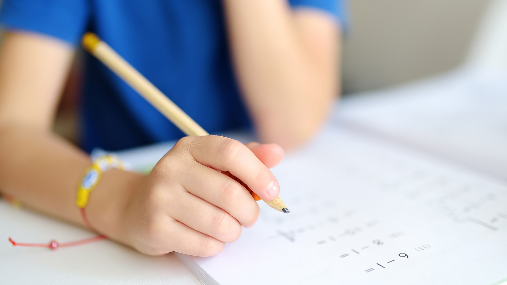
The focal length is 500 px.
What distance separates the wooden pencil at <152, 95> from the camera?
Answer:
Approximately 29.6 cm.
